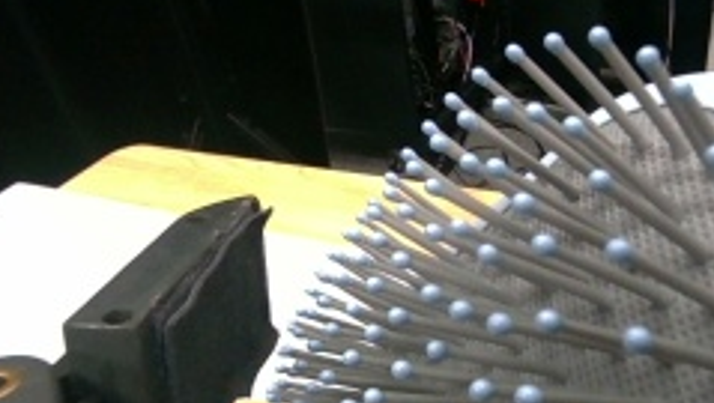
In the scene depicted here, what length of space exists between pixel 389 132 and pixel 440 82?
321mm

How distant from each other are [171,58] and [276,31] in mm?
253

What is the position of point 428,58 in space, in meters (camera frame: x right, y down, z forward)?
(0.203, -0.396, 1.796)

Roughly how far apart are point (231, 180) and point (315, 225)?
0.369 ft

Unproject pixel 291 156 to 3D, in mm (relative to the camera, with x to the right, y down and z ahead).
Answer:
(-144, -102, 1525)

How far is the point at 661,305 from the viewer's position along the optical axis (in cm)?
7.2

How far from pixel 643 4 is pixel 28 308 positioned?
4.737 ft

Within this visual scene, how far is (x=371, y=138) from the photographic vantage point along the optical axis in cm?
152.4

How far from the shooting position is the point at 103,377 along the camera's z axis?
0.261 ft

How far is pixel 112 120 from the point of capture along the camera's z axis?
142.7cm

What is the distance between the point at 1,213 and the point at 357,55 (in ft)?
3.340

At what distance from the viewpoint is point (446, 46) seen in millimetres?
1801

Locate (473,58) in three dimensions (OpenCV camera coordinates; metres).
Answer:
(0.340, -0.414, 1.857)

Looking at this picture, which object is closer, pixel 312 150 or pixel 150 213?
pixel 150 213

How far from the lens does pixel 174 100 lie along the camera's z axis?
1528mm

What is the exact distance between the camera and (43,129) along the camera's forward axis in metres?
1.317

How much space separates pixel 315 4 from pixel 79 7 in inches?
17.66

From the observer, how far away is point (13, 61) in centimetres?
125.2

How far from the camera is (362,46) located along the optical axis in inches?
56.28
